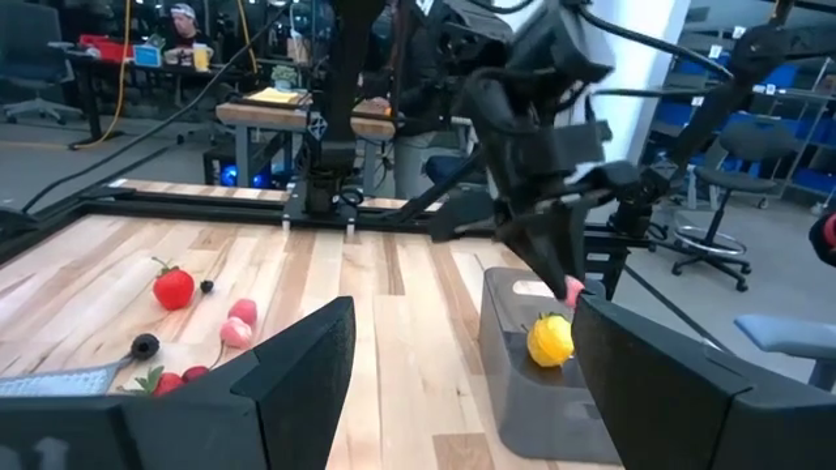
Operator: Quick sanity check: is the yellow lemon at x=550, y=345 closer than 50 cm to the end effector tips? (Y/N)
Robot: Y
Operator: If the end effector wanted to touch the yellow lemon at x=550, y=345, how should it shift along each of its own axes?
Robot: 12.1 cm right, 19.5 cm down, 27.5 cm forward
